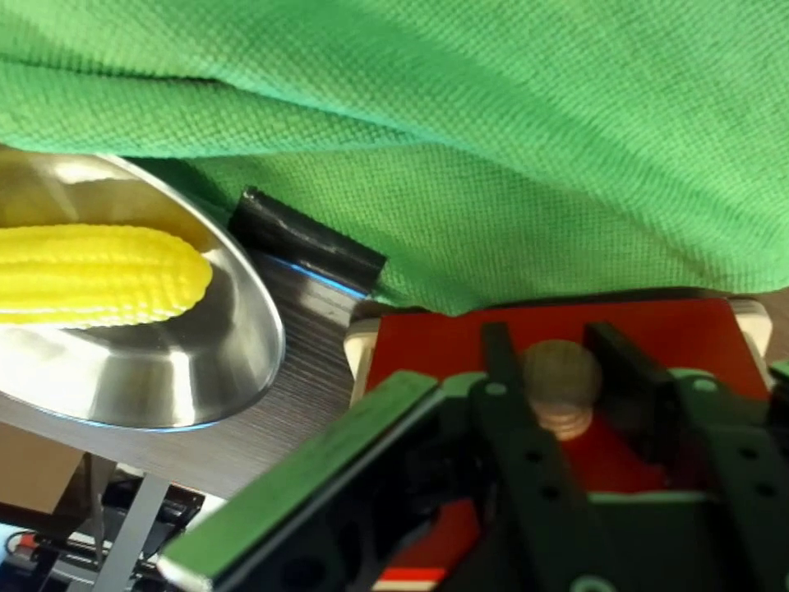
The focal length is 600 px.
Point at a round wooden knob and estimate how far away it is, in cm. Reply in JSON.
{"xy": [561, 373], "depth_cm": 16.7}
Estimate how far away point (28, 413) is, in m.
0.281
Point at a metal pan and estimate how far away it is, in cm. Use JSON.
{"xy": [251, 363], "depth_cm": 22.2}
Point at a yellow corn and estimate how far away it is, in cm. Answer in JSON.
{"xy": [71, 275], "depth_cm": 18.1}
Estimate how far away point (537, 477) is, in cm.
9.2
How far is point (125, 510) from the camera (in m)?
1.575
